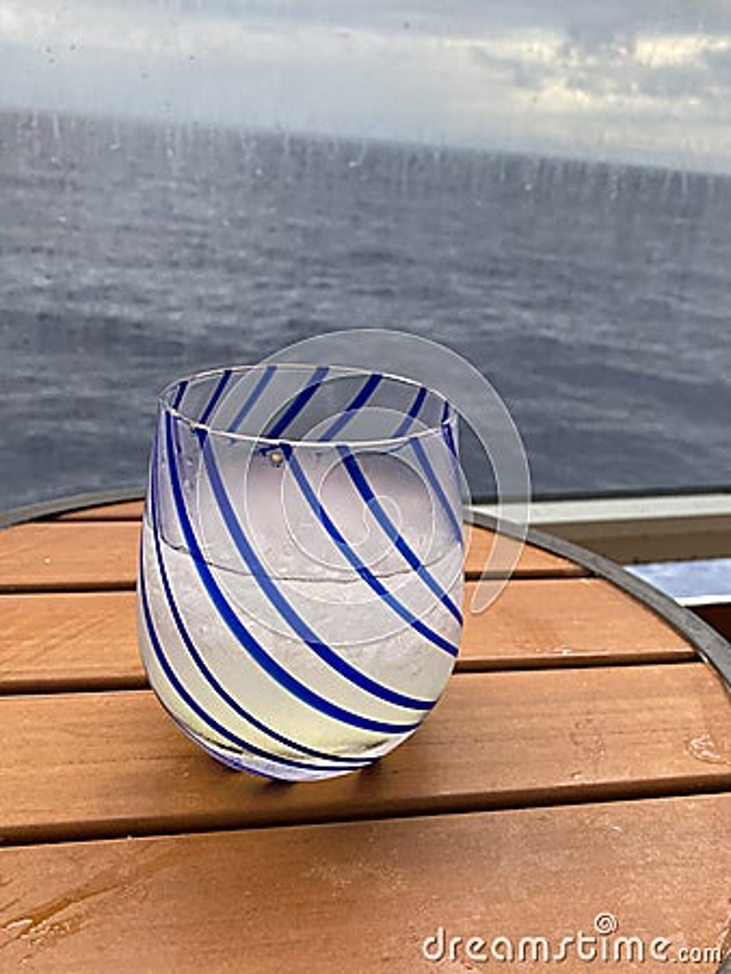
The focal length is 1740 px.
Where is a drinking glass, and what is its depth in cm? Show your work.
Pixel: (299, 563)
Edge pixels: (290, 775), (308, 369)
Size in pixels = √((308 - 290)² + (775 - 369)²) = 406 px
Physical size ≈ 11.4 cm
Distance from the camera = focal length · physical size / size in pixels = 1740 · 11.4 / 406 = 48.9 cm
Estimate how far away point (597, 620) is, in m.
0.640
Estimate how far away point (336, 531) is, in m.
0.484
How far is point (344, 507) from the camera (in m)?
0.492
